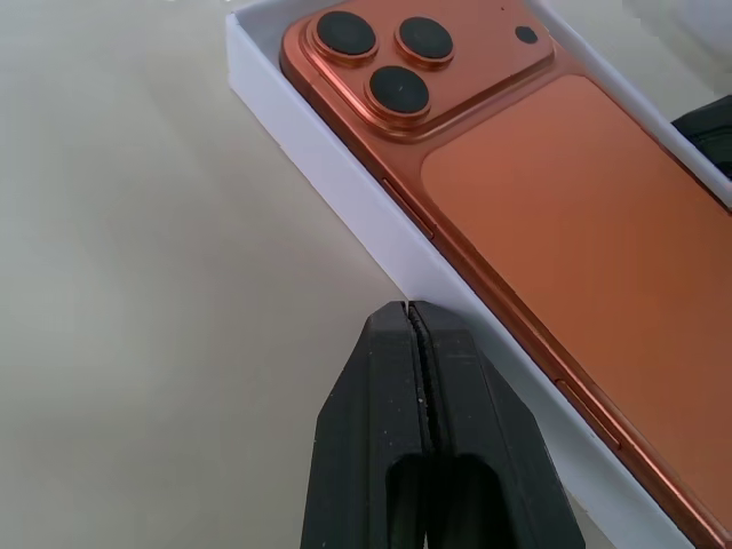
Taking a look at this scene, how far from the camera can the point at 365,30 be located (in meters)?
0.10

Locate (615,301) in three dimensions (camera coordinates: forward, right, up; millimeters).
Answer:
(94, 52, -5)

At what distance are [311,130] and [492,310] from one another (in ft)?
0.18

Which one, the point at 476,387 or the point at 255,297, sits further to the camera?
the point at 255,297

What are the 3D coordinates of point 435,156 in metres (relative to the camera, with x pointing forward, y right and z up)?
(0.097, 0.015, 0.026)

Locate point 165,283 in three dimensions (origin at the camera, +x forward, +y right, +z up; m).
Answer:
(0.095, -0.042, -0.001)

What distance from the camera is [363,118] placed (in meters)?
0.10

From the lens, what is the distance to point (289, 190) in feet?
0.37

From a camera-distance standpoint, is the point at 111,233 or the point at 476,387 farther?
the point at 111,233

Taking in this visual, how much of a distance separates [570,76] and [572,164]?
29 mm

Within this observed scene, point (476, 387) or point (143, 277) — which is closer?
point (476, 387)

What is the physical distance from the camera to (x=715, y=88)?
182 millimetres

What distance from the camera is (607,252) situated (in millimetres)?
99

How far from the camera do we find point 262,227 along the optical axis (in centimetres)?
10.6

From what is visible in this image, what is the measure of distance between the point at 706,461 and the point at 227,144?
0.12 metres

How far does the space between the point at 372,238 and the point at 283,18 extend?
5.8cm

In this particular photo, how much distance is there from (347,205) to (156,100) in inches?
2.17

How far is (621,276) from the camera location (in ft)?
0.32

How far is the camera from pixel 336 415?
0.06 m

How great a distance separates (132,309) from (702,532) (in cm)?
11.5

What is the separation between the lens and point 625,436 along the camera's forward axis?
83mm
